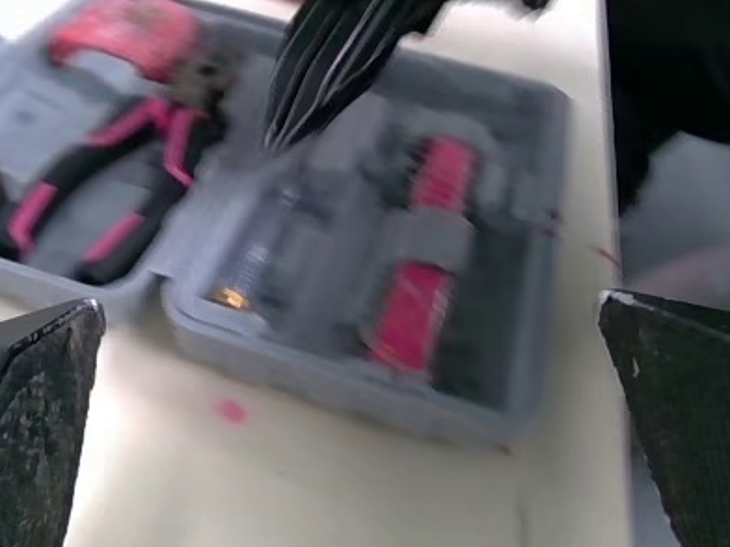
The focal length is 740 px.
(1) Could you estimate how far the case located at (470, 343) is from the camera?
1) 23.2 cm 2) 15.7 cm
Solution: 1
(2) Please compute the straight-line distance between the case located at (470, 343) and pixel (168, 432).
1) 1.5 cm 2) 2.8 cm 3) 5.1 cm 4) 9.5 cm
Solution: 4
(3) Compare the depth of pixel (345, 276) and pixel (168, 432). Which is farther?
1) pixel (168, 432) 2) pixel (345, 276)
Solution: 2
(4) Depth ordering question: pixel (151, 233) in front of pixel (371, 168) relative to the camera?
1) Yes 2) No
Solution: 1
(5) farther from camera: pixel (6, 434) or pixel (149, 304)?
1) pixel (6, 434) 2) pixel (149, 304)
Solution: 2
(6) Tell me the distance between the camera and pixel (207, 423).
1) 11.7 cm 2) 20.6 cm
Solution: 2
(7) Distance, pixel (371, 168) to pixel (207, 423)?
1) 46.1 cm 2) 89.9 cm 3) 23.6 cm 4) 12.1 cm
Solution: 4
